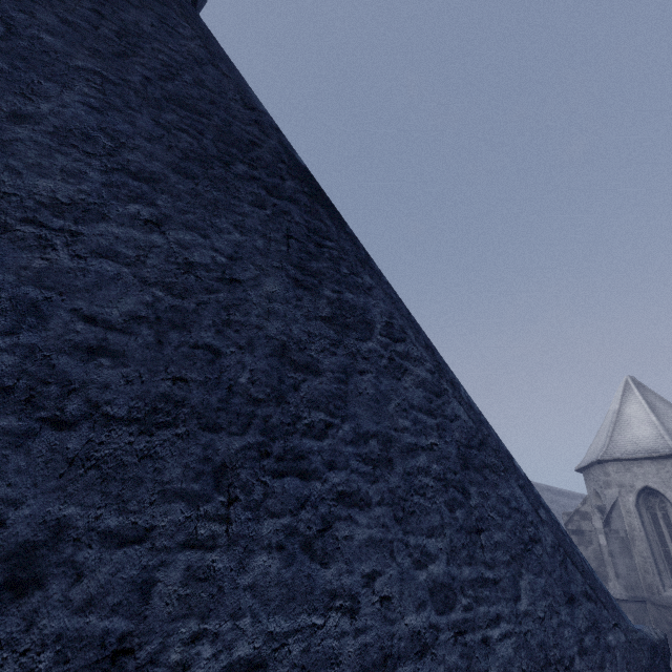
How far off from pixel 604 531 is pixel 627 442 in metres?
4.25

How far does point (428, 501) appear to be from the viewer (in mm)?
2396

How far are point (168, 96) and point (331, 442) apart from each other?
9.47ft

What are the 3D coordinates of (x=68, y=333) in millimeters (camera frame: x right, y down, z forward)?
(-1333, -13, 1676)

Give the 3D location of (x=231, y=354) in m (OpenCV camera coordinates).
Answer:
(-0.64, 0.11, 2.07)

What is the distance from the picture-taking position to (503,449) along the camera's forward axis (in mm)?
3100

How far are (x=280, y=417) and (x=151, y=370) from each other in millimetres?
772

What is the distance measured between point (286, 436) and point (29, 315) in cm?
144

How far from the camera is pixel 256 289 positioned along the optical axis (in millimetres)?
2342

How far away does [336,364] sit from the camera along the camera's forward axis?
2443 mm

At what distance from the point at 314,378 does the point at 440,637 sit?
69.3 inches

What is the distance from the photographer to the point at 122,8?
2.71 metres

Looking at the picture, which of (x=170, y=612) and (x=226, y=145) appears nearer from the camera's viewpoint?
(x=170, y=612)

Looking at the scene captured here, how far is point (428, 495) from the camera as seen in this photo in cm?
242

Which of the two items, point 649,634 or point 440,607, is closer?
point 440,607

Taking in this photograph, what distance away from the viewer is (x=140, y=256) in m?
2.01

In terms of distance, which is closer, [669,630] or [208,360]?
[208,360]

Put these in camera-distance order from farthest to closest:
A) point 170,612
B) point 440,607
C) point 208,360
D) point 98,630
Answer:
point 440,607, point 208,360, point 170,612, point 98,630

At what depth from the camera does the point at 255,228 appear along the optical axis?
8.36 feet

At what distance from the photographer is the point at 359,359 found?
257 cm

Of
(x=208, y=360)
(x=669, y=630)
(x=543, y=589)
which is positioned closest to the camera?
(x=208, y=360)

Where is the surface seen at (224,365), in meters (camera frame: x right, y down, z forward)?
(-0.67, 0.18, 2.02)

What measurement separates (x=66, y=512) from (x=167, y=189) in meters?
1.95
